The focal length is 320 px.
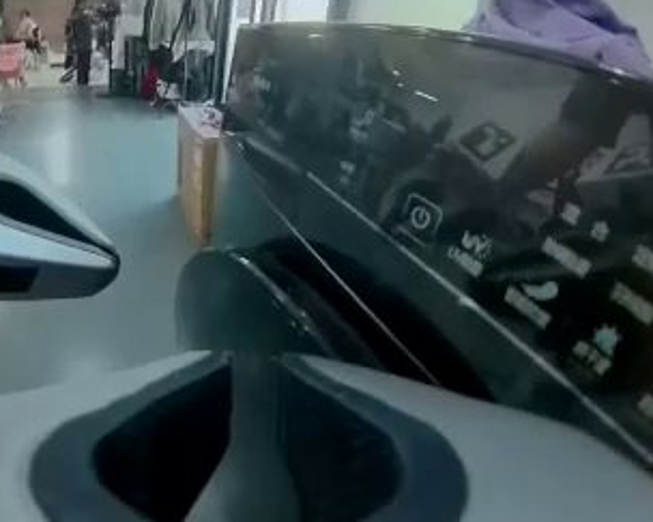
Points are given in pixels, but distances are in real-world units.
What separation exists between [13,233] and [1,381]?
951 millimetres

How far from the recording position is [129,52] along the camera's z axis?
294.1 centimetres

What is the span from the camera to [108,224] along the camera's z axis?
1.230 metres

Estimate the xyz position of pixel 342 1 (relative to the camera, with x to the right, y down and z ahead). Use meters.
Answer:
(0.152, -1.403, 1.436)

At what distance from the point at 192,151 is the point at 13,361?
971 millimetres

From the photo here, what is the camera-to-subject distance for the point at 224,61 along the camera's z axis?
101.62 inches

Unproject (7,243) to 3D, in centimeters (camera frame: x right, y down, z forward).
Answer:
(-13.9, -0.1, 10.1)

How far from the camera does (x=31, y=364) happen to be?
686mm

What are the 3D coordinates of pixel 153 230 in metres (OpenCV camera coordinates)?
(-0.759, -0.113, 1.292)

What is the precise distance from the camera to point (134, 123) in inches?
91.16

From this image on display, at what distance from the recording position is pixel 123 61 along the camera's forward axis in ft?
9.862

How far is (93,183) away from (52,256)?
179.1 cm

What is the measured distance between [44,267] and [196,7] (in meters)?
3.215

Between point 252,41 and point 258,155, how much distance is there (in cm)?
11.9

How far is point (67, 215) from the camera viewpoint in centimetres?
15.4

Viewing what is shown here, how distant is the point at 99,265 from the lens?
0.152m

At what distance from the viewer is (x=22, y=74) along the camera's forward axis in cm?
318.2

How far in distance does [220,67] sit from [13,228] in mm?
3221
